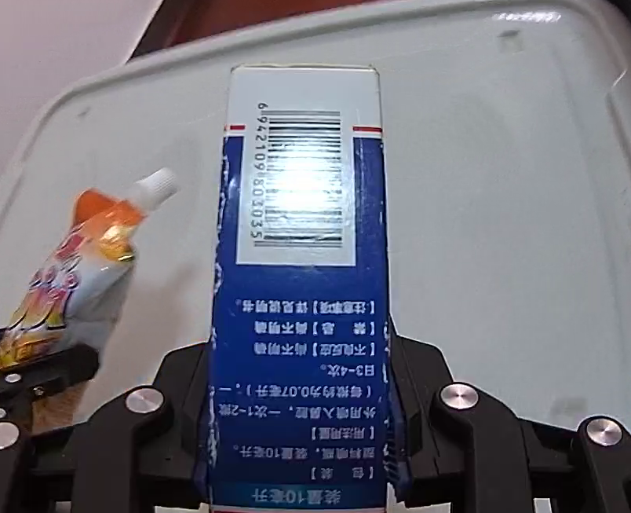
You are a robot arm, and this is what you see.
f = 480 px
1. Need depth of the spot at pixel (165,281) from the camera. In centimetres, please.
The depth is 33.3 cm.
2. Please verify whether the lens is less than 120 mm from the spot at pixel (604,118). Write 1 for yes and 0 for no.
0
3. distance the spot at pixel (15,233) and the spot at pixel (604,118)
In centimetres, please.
About 53.4 cm, straight-line.
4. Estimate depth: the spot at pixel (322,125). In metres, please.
The depth is 0.089 m.
